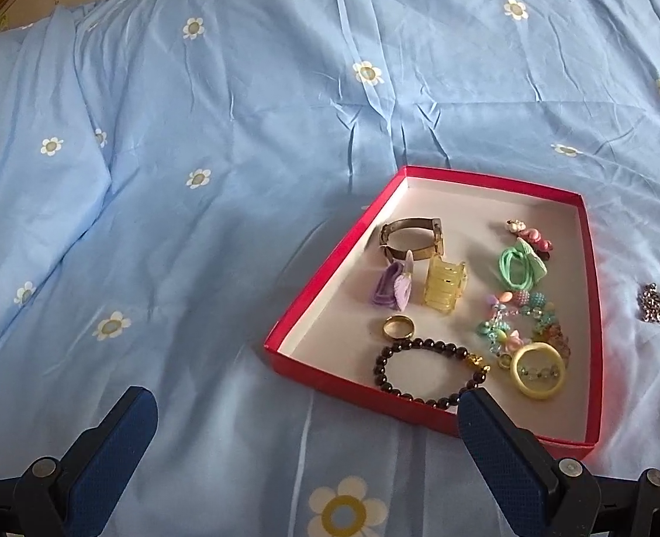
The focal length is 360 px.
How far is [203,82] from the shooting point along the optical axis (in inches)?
21.76

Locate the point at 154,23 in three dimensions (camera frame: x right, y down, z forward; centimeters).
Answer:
(-32.6, -48.1, 51.6)

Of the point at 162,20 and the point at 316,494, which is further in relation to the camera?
the point at 162,20

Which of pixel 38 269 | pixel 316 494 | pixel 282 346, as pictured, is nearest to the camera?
pixel 316 494

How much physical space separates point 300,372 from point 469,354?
0.111 metres

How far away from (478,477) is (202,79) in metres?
0.668

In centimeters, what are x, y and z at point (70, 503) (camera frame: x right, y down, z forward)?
(-5.2, 4.7, 4.7)

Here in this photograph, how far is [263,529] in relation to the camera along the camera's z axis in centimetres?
16.8

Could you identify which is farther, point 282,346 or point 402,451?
point 282,346

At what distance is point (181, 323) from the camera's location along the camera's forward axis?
0.324m

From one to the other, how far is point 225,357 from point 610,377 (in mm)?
281

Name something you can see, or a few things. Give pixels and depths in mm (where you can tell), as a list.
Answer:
- dark bead bracelet [426,371]
- gold ring [398,326]
- green hair tie [523,266]
- shallow red box [328,269]: 284 mm
- gold watch [409,239]: 335 mm

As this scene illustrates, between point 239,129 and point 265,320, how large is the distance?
1.329ft

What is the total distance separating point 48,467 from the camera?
0.053 m

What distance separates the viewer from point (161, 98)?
0.573 metres

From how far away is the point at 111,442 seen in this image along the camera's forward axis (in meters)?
0.069

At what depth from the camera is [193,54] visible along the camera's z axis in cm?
53.4

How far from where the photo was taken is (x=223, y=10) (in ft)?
1.625
